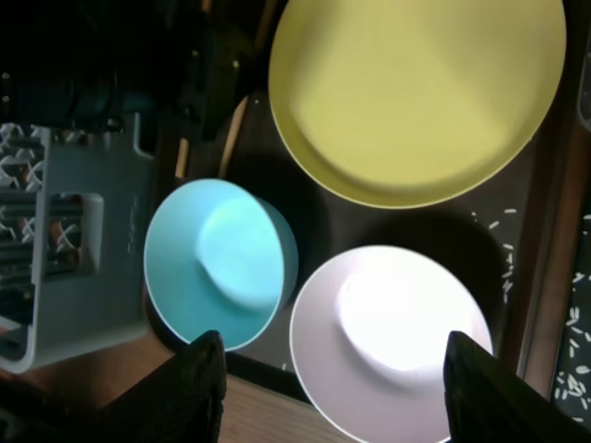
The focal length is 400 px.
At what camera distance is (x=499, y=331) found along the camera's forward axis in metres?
0.24

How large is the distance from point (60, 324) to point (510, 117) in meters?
0.34

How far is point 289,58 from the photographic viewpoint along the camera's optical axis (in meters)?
0.29

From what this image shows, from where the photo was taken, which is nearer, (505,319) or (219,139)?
(505,319)

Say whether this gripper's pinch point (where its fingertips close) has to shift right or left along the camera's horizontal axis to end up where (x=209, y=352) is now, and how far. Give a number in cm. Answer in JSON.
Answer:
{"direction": "left", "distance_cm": 2.7}

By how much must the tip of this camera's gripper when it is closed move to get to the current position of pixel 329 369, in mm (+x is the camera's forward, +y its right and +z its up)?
(171, 15, -65)

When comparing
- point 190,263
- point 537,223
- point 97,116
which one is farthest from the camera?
point 190,263

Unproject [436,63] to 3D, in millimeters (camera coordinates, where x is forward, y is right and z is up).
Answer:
(252, 92, 103)

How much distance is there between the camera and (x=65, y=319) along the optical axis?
1.016ft

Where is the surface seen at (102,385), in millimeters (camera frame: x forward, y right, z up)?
(411, -189, -163)

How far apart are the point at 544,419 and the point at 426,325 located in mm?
213

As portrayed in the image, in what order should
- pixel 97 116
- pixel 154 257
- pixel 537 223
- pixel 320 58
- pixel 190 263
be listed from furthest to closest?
pixel 190 263 > pixel 154 257 > pixel 320 58 > pixel 537 223 > pixel 97 116

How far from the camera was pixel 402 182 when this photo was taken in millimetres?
265

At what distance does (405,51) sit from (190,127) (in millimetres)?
149

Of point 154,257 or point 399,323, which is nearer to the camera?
point 399,323

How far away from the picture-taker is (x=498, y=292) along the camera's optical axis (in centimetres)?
24.0

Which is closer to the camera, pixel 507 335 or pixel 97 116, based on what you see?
pixel 97 116

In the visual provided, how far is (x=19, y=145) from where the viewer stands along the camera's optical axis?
423 millimetres

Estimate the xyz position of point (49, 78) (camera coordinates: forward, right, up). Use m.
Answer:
(0.178, -0.104, 0.061)

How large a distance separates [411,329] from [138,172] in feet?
0.81

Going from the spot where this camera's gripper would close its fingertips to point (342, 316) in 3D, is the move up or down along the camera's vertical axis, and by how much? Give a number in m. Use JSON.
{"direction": "down", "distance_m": 0.032}

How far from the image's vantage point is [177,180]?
13.89 inches

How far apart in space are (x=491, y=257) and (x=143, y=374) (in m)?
0.32

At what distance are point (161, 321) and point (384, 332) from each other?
0.655ft

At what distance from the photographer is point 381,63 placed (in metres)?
0.27

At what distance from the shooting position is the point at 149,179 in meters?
0.35

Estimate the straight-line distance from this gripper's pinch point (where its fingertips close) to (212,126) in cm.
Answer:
18.2
